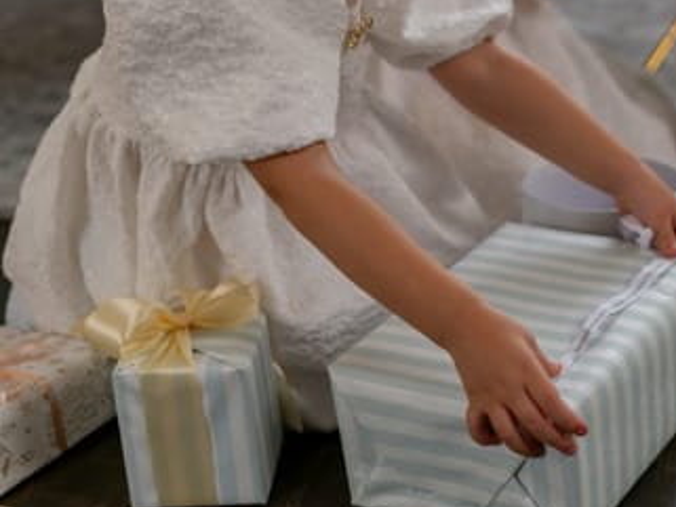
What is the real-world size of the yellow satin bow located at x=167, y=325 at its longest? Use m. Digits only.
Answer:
0.13
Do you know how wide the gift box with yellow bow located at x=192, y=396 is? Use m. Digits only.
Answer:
0.12
